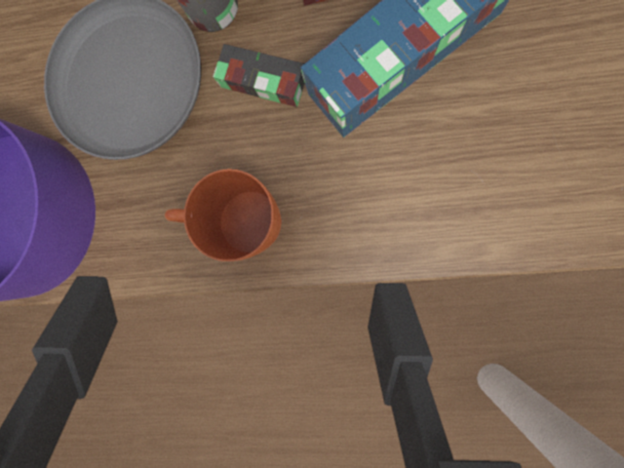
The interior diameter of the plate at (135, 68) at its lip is 16.8 cm.
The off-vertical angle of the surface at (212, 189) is 4°.
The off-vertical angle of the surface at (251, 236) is 90°.
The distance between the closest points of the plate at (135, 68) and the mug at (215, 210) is 7.4 cm.
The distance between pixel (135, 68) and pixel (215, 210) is 18.1 cm.
